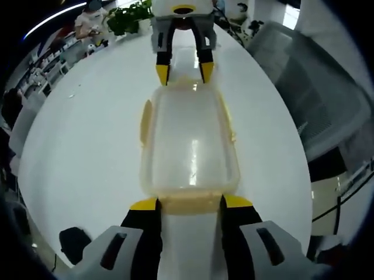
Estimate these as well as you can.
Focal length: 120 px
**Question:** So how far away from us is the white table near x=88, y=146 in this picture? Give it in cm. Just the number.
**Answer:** 15.9

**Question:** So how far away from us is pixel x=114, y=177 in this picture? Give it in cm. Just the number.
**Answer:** 13.6

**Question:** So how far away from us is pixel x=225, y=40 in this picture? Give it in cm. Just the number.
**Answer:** 38.2

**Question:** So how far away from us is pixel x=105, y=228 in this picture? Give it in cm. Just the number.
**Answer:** 10.2

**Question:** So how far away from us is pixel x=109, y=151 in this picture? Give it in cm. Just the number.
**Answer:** 15.4

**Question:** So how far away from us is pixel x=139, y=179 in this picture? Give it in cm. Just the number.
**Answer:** 13.6

